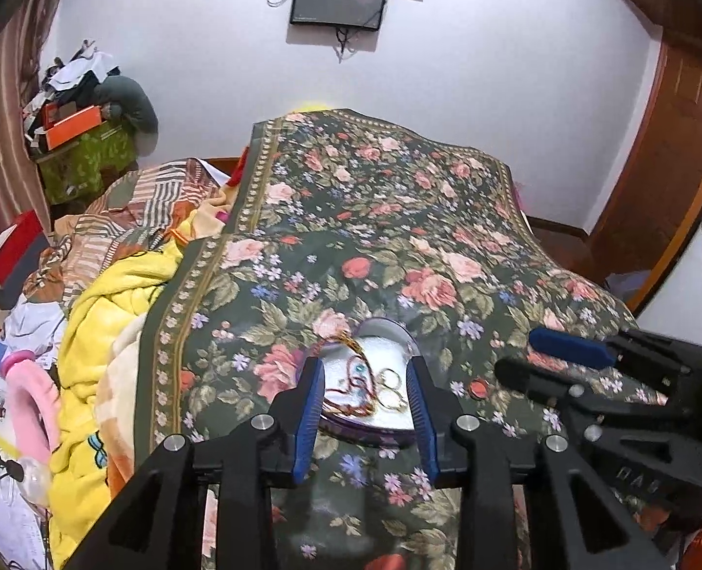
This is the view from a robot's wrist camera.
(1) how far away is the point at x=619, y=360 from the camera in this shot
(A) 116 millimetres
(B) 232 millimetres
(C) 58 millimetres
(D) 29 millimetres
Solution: (A)
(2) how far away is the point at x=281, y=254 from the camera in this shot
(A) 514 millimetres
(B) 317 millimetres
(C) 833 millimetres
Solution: (B)
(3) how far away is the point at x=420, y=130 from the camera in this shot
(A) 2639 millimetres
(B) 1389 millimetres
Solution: (B)
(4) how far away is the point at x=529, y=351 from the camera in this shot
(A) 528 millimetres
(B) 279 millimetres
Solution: (B)
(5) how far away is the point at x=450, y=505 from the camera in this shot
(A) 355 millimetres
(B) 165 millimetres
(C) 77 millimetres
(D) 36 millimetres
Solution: (B)
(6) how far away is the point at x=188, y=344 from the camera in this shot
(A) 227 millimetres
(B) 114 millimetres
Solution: (A)
